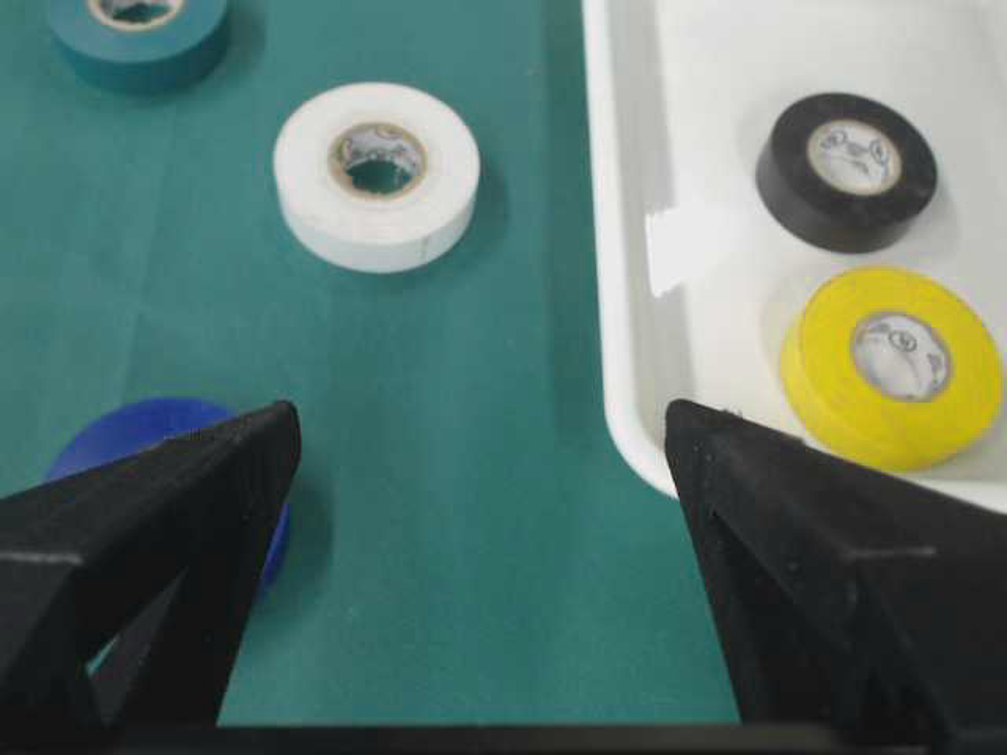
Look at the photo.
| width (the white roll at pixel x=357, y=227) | 74 mm |
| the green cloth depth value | 327 mm |
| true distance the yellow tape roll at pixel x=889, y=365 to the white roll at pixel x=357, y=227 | 197 mm |
